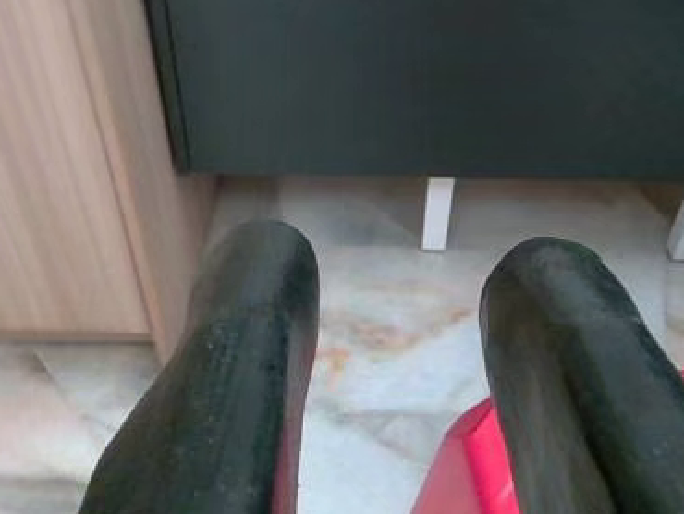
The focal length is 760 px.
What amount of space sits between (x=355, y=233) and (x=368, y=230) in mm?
24

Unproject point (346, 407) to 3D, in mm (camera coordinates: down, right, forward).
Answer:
(200, 6, 1004)

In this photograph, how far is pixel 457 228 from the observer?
1.269m

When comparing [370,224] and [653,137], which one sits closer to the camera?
[653,137]

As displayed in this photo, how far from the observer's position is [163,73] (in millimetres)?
895

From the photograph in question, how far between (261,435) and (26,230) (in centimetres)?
86.0

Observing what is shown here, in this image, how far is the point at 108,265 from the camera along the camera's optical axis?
0.887 meters

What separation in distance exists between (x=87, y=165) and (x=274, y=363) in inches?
30.12

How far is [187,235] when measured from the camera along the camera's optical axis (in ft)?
3.531

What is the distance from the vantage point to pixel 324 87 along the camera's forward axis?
0.908 m

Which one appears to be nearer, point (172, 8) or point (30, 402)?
point (172, 8)

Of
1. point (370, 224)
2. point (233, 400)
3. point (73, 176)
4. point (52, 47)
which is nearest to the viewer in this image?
point (233, 400)

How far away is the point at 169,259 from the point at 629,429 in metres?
0.945

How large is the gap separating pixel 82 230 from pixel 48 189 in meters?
0.063

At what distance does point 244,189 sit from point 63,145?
58.6cm

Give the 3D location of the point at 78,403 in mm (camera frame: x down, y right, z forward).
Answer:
(194, -349, 998)

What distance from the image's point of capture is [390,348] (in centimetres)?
107.7

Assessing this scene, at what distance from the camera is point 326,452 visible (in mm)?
953

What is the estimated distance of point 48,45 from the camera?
684mm

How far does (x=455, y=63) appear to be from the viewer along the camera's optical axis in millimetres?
884

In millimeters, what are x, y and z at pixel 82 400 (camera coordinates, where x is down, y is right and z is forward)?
(190, -346, 1003)

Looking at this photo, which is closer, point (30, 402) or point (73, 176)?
point (73, 176)

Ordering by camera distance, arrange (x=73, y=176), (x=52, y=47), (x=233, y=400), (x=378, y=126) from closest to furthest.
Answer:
(x=233, y=400)
(x=52, y=47)
(x=73, y=176)
(x=378, y=126)
